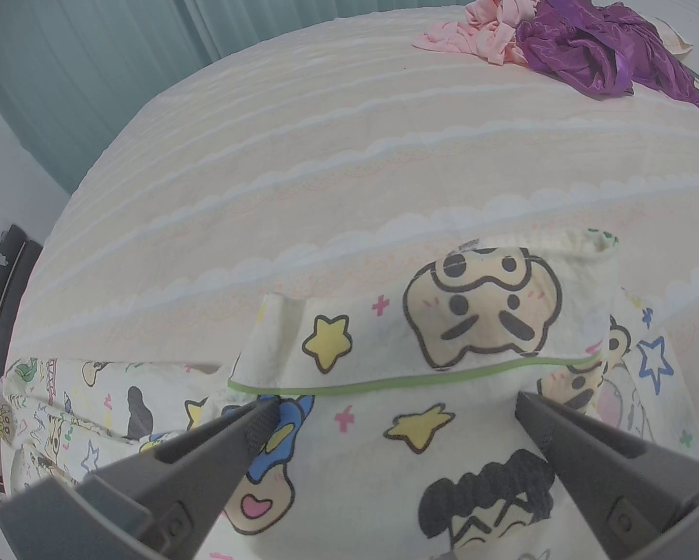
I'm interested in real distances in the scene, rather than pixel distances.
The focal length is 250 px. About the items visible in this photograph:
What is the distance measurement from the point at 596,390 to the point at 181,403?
0.183 meters

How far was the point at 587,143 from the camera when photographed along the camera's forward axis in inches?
4.74

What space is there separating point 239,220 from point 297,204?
43 millimetres

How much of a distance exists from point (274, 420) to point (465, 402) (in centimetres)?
7.0

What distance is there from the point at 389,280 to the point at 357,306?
0.91 inches

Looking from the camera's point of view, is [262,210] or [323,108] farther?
[323,108]

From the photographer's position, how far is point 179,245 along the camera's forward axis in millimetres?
169

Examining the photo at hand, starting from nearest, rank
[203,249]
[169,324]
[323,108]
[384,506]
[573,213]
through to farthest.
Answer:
1. [384,506]
2. [573,213]
3. [169,324]
4. [203,249]
5. [323,108]

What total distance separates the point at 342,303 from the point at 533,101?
0.243m

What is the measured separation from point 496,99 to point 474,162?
0.106m

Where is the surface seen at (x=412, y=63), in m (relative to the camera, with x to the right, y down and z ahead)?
(0.067, -0.266, 0.241)

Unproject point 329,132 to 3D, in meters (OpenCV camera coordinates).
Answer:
(-0.019, -0.118, 0.187)

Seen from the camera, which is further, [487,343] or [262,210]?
[262,210]

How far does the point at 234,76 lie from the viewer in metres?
0.427

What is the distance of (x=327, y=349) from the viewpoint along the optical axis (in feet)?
0.307

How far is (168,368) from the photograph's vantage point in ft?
0.397

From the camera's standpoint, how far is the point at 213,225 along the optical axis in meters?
0.167

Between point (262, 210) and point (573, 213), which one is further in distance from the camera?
point (262, 210)

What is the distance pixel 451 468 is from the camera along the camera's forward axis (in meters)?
0.068

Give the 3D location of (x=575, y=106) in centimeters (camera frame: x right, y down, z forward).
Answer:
(20.3, -16.5, 14.4)

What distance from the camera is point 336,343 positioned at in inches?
3.66

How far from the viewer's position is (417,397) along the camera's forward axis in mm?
80

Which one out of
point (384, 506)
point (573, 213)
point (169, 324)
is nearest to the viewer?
point (384, 506)
